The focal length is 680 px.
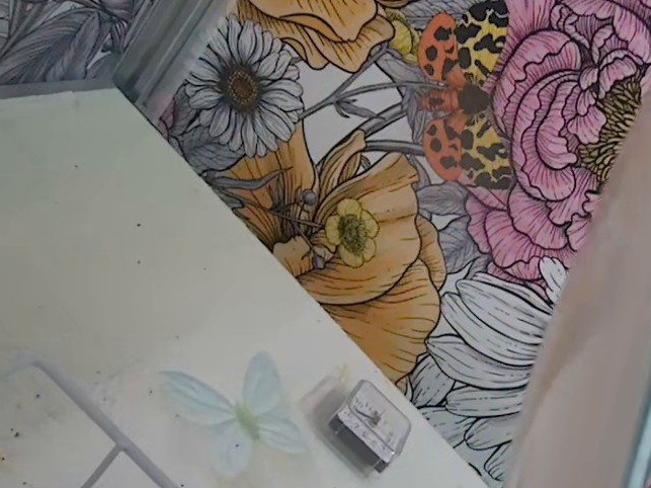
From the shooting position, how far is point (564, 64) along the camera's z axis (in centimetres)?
57.5

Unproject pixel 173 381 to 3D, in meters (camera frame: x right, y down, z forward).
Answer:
(-0.096, 0.089, 0.498)

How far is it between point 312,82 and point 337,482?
0.354m

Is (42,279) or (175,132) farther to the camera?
(175,132)

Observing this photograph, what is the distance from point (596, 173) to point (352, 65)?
0.245 m

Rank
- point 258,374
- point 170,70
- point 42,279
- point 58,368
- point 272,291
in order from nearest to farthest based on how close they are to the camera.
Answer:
point 58,368
point 42,279
point 258,374
point 272,291
point 170,70

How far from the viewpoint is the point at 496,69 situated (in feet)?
1.981

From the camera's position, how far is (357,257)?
0.710 metres

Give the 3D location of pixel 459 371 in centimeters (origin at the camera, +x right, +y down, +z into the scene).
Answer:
(14.1, 12.4, 69.3)

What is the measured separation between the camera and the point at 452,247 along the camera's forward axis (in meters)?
0.663

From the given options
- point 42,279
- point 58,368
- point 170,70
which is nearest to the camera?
point 58,368

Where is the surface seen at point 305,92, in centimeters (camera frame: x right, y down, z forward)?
(-1.1, -13.3, 69.1)

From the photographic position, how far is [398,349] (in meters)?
0.717

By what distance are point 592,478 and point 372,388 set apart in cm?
53.5

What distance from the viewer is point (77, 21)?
64.6 cm

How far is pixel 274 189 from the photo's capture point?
0.734m

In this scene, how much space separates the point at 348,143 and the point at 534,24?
8.07 inches

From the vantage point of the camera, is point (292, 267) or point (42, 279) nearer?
point (42, 279)

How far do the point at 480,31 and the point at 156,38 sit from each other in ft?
1.010

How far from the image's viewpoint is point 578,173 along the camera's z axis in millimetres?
590

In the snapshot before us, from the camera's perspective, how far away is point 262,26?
69.4 centimetres

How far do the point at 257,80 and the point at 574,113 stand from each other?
12.15 inches

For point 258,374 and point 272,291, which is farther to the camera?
point 272,291
